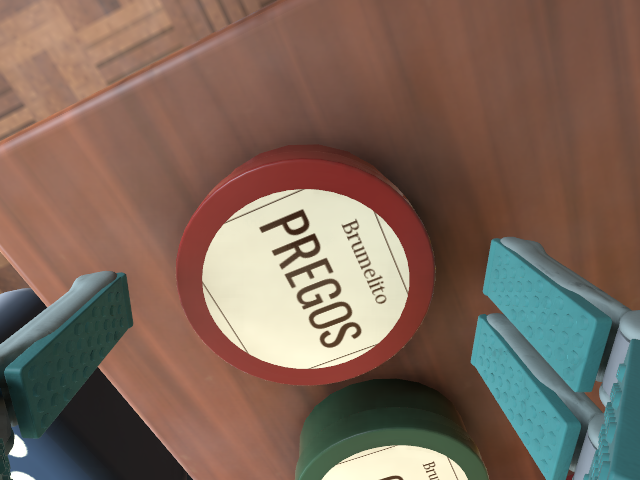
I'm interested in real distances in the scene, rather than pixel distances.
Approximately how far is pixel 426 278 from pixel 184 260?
0.250 ft

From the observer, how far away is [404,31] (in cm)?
13.1

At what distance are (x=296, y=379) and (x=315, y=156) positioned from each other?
0.262 ft

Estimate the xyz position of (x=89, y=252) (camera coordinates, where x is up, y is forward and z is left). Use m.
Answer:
(-0.005, 0.160, 0.088)

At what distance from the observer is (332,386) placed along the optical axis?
19.0 cm

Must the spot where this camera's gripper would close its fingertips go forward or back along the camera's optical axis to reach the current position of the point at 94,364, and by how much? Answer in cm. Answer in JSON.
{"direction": "back", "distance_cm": 1.7}

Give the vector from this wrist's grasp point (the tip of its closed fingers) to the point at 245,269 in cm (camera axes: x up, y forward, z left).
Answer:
(1.1, 0.2, 1.9)

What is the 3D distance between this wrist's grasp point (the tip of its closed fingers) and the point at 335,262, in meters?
0.02

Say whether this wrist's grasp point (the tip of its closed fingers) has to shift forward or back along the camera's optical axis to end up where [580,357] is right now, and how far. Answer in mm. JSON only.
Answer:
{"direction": "back", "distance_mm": 42}

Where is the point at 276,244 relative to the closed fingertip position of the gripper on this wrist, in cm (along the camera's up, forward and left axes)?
(1.9, -0.1, 0.9)

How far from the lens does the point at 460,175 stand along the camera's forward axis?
0.15 metres

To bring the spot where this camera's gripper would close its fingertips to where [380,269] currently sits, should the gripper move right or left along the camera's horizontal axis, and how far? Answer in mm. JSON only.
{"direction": "right", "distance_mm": 23}

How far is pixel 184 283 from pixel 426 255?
3.02 inches

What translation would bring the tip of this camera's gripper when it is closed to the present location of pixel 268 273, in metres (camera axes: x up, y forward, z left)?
(0.010, 0.003, 0.012)

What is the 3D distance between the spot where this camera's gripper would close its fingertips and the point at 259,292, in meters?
0.02

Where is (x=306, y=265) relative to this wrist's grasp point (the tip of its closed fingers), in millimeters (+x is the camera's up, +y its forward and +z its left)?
(13, 2, 0)

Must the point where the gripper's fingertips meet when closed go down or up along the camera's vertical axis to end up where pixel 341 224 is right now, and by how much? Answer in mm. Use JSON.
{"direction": "up", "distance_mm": 25}

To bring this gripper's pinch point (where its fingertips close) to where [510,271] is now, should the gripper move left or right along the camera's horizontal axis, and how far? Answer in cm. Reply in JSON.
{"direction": "right", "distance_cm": 5.6}

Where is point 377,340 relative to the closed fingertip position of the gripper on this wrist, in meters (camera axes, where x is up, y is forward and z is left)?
(-0.014, 0.015, -0.024)

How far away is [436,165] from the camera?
0.487 feet
